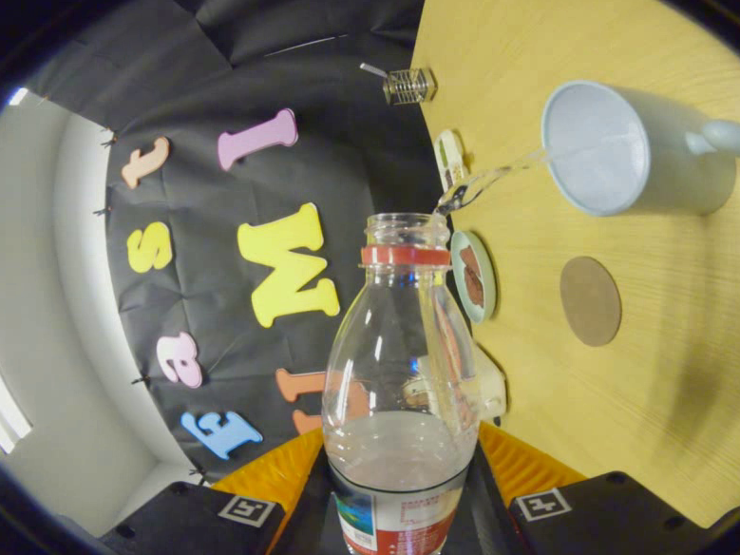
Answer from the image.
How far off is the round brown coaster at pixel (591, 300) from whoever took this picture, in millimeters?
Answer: 251 millimeters.
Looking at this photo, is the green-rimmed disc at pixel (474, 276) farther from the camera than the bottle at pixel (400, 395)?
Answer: Yes.
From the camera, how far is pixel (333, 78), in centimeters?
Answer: 81.8 centimeters.
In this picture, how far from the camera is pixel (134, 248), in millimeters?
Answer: 1022 millimeters.
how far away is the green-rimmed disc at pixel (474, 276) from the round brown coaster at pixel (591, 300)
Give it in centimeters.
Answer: 32.2 centimeters.
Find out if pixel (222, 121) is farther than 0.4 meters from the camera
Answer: Yes.
